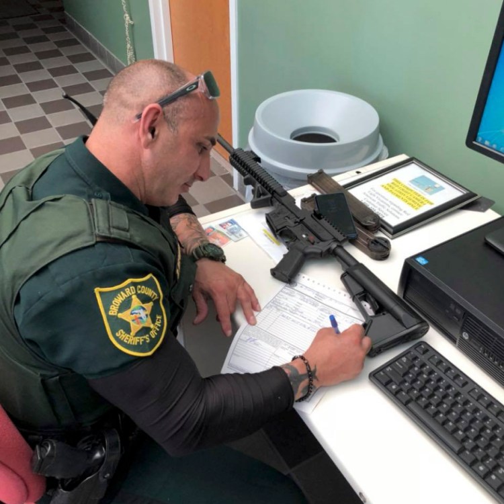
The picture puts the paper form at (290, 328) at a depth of 1263 mm.
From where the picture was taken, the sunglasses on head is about 1140 mm away.
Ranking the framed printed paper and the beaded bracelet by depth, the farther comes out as the framed printed paper.
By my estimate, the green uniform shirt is 1028 mm from the camera.
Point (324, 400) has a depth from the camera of 1158 mm.
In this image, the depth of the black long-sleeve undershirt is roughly 1096 mm.
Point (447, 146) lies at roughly 1630 mm from the camera.
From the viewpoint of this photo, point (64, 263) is 1030 mm away.
